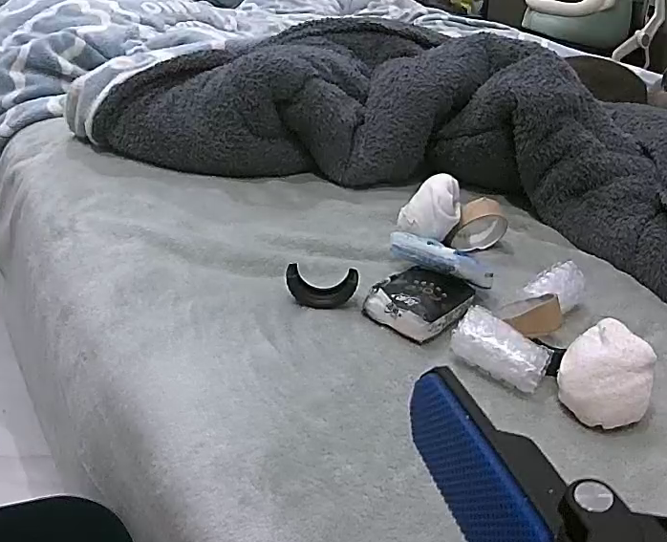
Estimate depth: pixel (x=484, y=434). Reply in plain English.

Around 9.8 centimeters.

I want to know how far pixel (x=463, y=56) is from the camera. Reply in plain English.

Pixel (x=463, y=56) sits about 60.1 centimeters away.

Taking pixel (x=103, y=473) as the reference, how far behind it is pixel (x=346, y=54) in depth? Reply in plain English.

Something like 29.7 centimeters.

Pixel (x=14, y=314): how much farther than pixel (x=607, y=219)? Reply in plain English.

Around 21.0 centimeters, I think.

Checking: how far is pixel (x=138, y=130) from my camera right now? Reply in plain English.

About 59.1 centimeters.

